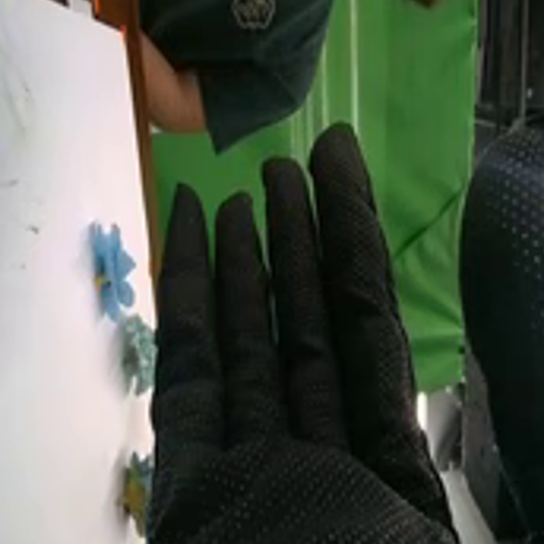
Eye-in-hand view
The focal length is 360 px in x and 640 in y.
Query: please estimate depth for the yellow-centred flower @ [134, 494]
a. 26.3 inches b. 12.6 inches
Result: b.
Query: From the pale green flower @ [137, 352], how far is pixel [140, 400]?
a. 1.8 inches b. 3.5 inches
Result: a.
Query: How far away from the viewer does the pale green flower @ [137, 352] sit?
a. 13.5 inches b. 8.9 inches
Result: a.
